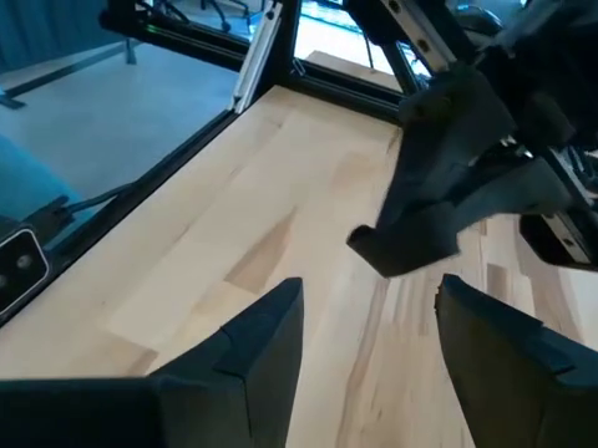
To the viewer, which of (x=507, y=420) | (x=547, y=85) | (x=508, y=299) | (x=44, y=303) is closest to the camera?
(x=507, y=420)

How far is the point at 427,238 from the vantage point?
5.99 inches

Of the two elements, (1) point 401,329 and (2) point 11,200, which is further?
(2) point 11,200

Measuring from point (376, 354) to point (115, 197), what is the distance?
0.255 m

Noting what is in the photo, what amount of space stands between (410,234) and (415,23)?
3.45 inches

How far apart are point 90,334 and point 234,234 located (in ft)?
0.432

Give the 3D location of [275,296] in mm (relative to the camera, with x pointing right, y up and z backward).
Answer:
(-5, -16, -89)

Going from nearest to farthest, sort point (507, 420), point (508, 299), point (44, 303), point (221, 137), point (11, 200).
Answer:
point (507, 420) < point (44, 303) < point (508, 299) < point (11, 200) < point (221, 137)

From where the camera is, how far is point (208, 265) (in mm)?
328

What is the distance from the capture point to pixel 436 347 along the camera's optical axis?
0.301 metres

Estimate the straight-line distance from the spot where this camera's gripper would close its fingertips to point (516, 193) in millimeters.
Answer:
88

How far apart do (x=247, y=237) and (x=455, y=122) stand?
0.774 ft

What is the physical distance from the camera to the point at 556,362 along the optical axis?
0.058m

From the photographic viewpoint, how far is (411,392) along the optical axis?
0.271m

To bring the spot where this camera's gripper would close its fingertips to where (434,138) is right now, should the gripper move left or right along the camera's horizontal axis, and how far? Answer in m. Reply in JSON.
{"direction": "right", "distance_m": 0.035}

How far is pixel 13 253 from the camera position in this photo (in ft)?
0.855

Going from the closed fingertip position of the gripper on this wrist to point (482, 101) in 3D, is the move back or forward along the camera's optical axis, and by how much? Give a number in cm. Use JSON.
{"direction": "forward", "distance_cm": 3.7}

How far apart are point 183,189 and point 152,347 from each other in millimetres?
165

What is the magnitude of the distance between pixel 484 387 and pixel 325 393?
8.11 inches

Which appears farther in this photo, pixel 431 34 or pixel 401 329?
pixel 401 329

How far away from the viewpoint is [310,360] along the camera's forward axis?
0.279m

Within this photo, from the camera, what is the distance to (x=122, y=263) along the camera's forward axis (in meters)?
0.317

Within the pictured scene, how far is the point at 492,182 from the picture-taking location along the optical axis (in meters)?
0.153

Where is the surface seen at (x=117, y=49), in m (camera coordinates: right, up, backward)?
(-1.021, 0.994, -2.394)

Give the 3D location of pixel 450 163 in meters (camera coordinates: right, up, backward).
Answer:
(0.060, 0.024, -0.156)

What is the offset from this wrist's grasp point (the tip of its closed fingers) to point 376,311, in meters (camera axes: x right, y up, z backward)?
(0.041, -0.051, -0.210)

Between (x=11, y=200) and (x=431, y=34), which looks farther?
(x=11, y=200)
